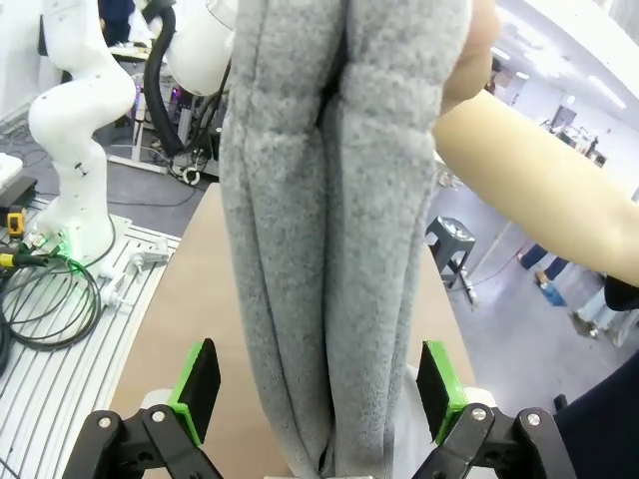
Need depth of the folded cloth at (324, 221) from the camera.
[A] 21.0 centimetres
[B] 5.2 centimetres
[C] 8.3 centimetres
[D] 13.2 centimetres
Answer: C
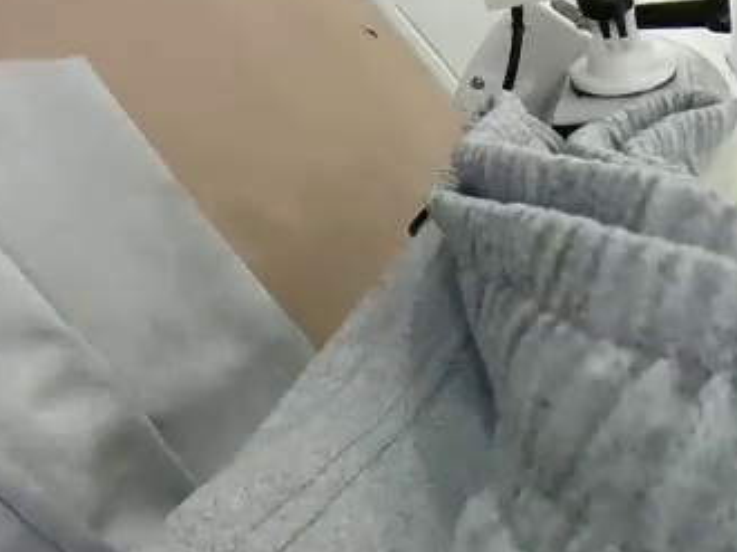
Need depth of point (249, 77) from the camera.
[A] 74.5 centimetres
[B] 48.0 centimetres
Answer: B
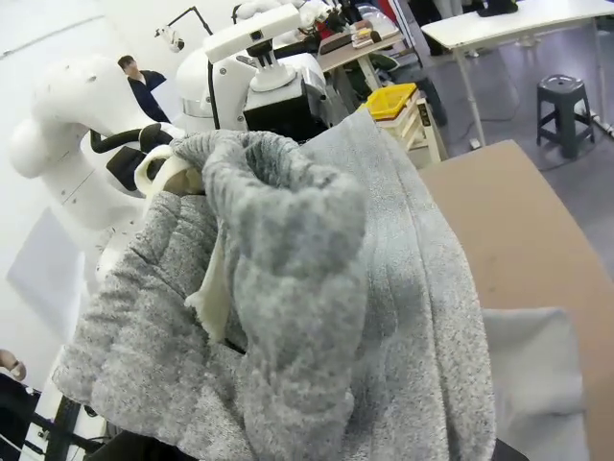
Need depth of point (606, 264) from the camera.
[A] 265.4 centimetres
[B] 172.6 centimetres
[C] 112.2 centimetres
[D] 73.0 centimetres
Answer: C
